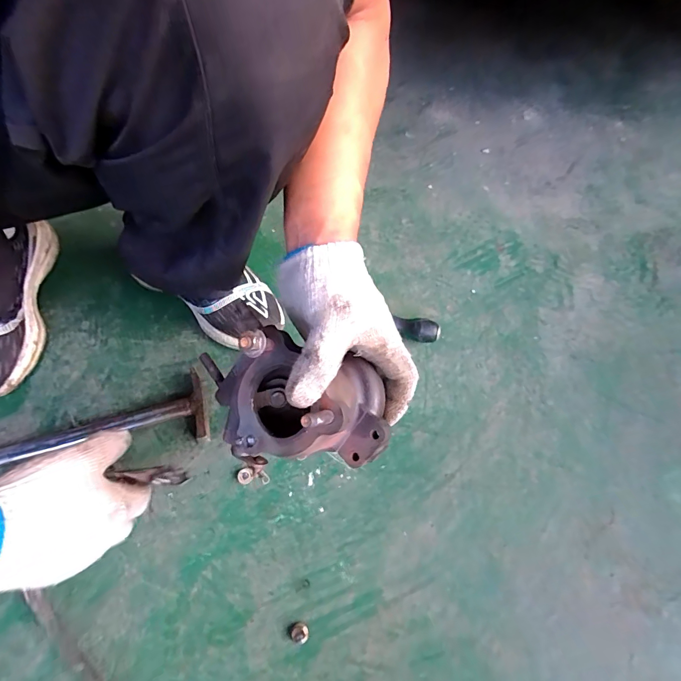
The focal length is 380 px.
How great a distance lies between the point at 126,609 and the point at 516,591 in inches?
16.40

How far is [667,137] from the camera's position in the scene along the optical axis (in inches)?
34.67

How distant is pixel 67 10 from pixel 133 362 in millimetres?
445

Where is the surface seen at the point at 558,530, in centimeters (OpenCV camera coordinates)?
(25.9, 22.5, 45.1)

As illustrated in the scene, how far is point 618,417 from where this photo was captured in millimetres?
523

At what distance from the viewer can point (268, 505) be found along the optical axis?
445 millimetres

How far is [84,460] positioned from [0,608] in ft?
0.776

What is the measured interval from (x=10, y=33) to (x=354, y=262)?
219 mm

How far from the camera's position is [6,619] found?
0.381 m

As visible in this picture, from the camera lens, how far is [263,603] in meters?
0.397

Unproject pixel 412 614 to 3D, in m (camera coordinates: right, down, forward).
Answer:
(0.075, 0.287, 0.399)

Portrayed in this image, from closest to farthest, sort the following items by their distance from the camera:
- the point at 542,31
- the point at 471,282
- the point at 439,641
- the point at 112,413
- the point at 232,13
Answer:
the point at 232,13 < the point at 439,641 < the point at 112,413 < the point at 471,282 < the point at 542,31

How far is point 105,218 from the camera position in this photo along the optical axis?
25.42 inches

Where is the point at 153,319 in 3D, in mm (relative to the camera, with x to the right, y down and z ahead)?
(-277, -31, 563)

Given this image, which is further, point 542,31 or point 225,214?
point 542,31

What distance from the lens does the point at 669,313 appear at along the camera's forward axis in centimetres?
63.4

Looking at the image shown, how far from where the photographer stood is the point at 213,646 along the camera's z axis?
37.8 centimetres

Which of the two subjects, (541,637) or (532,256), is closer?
(541,637)

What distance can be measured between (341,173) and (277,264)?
0.339 metres

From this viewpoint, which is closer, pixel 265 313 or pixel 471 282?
pixel 265 313

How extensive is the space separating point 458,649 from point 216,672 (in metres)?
0.242

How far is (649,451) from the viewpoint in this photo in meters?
0.499

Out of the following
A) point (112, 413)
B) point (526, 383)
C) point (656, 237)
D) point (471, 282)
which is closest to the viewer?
point (112, 413)
